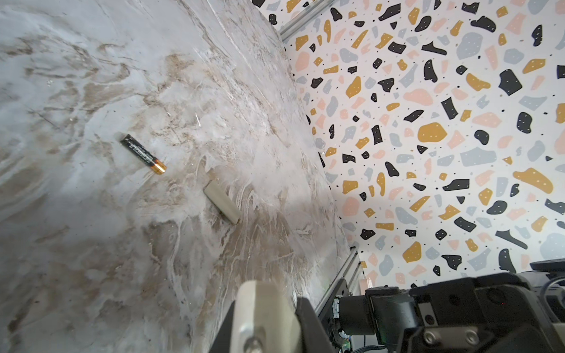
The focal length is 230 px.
<question>Work out how far the spot at x=240, y=63 is from the camera's viewpoint. Give it in centimeters. Return JSON.</question>
<answer>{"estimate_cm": 45}</answer>
<question>I want to know how far the spot at x=4, y=331 is from the spot at x=219, y=346. Give it in centimeters. Return JSON.</question>
<answer>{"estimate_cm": 14}</answer>
<question>what depth is the spot at x=423, y=275 at
Give it in centimeters. Return JSON.</question>
<answer>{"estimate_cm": 67}</answer>
<question>Seen from the camera, which is farther off, the spot at x=219, y=346 or the spot at x=116, y=72? Return JSON.</question>
<answer>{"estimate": "spot at x=116, y=72"}</answer>
<question>Find the distance between the spot at x=9, y=33 and the camera. Give it in centimeters. Return JSON.</question>
<answer>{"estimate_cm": 15}</answer>
<question>Give an estimate of the distance between the spot at x=240, y=63 and the spot at x=140, y=341. Give it in centimeters. Return JSON.</question>
<answer>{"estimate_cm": 44}</answer>
